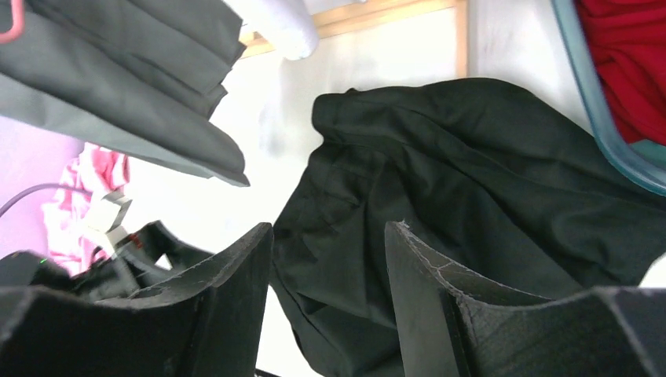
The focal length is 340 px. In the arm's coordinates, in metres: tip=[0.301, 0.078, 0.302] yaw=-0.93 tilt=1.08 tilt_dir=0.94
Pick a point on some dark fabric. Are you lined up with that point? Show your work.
Dark fabric: at (454, 157)
Where the gripper would land if lowered straight down: (437, 229)
Gap right in the picture ≈ 0.016 m
Gap up in the picture ≈ 0.079 m
Picture right, in the arm's axes = (cos(yaw), sin(yaw)) = (cos(-0.93), sin(-0.93)) = (0.598, -0.802)
Picture up, in the arm's axes = (-sin(yaw), cos(yaw)) = (0.802, 0.598)
Move = gap right · picture right + gap up · picture up = 0.016 · (0.598, -0.802) + 0.079 · (0.802, 0.598) = (0.073, 0.034) m
New position = tip + move = (0.301, 0.078) + (0.073, 0.034) = (0.374, 0.112) m
Length of the move = √(0.073² + 0.034²) = 0.081 m
Lined up (within 0.02 m)? 0.081 ≥ 0.02, so no
